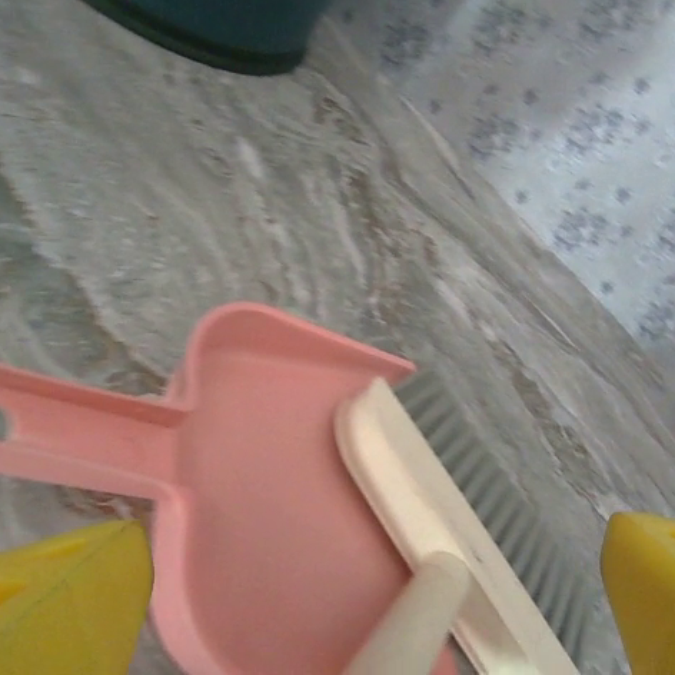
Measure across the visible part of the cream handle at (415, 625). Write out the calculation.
Physical size ≈ 2.0 cm
Edge pixels: (390, 608), (442, 644)
Apparent size = √((442 - 390)² + (644 - 608)²) = 63 px
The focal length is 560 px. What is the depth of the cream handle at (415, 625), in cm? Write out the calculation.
Depth = focal length · physical size / apparent size = 560 · 2.0 / 63 = 17.8 cm
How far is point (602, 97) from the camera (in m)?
0.46
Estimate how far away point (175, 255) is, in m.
0.25
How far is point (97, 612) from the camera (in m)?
0.08
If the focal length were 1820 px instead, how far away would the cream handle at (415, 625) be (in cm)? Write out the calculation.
Depth = focal length · physical size / apparent size = 1820 · 2.0 / 63 = 57.8 cm
